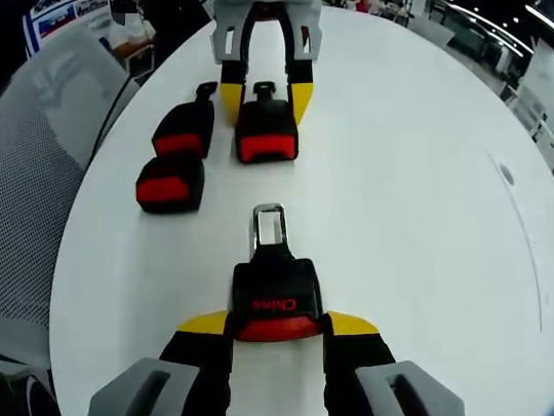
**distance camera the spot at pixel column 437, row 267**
In this image, the depth of the spot at pixel column 437, row 267 is roughly 13.8 cm.

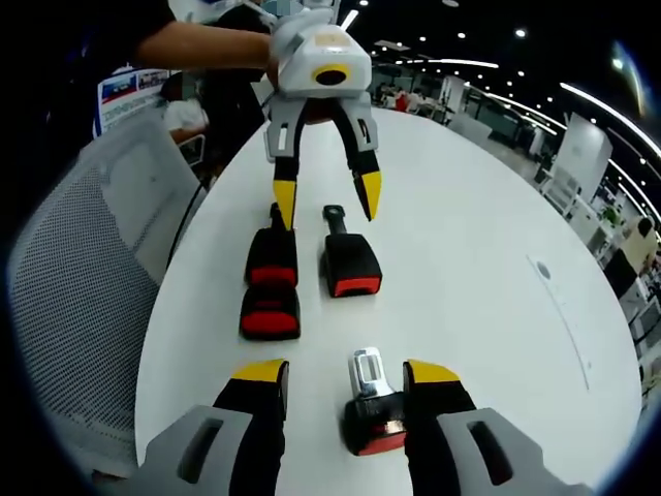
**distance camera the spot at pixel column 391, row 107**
In this image, the depth of the spot at pixel column 391, row 107 is roughly 451.4 cm.

